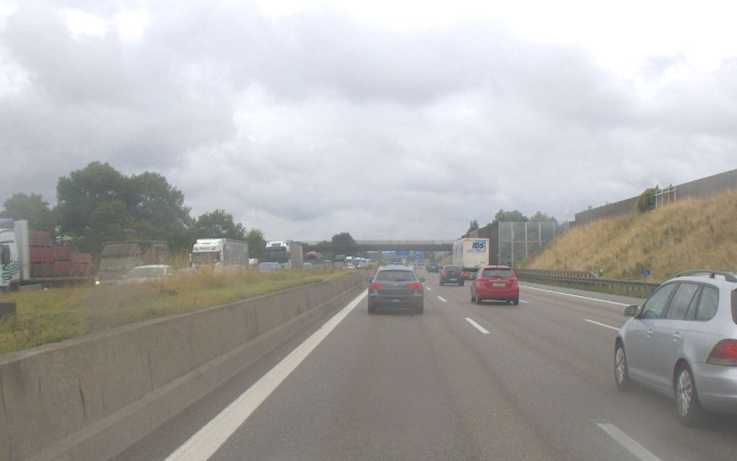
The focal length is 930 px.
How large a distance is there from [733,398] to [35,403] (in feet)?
18.1

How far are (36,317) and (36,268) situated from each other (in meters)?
32.8

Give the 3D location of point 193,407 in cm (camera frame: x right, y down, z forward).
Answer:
(-183, 177, 990)

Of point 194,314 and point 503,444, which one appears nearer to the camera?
point 503,444

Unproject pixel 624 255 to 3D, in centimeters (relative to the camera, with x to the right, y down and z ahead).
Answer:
(2052, 187, 7394)

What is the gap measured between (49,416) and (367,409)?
4.16 meters

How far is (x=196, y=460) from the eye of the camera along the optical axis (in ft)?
24.0

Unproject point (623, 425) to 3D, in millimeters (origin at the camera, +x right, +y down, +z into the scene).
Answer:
(2458, 1798, 8863)

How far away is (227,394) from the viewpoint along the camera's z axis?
35.8ft

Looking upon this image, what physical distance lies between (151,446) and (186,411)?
6.46 ft

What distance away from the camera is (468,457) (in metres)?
7.38

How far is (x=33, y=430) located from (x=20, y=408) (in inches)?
8.5

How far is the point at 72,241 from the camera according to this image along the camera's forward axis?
50.2 m

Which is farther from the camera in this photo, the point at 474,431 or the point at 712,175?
the point at 712,175

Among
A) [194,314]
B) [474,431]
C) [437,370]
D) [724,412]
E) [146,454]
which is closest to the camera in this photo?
[146,454]

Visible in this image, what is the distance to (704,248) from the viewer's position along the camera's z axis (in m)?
54.8

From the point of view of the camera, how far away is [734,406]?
7738 millimetres

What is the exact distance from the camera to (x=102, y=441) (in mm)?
7041

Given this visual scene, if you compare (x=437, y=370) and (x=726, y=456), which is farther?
(x=437, y=370)

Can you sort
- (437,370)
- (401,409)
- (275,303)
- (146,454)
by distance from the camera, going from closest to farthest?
(146,454) < (401,409) < (437,370) < (275,303)

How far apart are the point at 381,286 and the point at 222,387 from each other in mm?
15900

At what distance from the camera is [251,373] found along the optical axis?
13.0 metres

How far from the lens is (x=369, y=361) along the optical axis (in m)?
14.7
